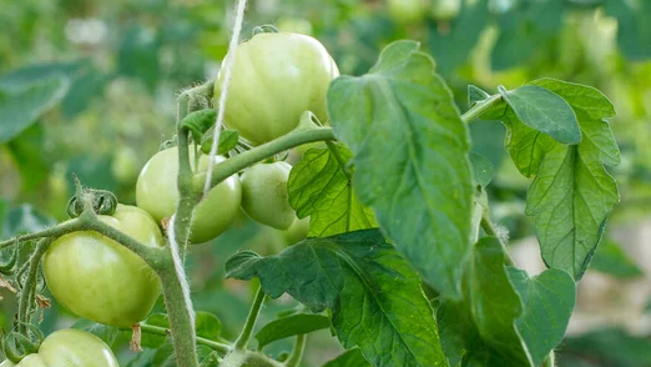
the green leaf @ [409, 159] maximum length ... 0.10m
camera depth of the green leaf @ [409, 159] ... 0.51m
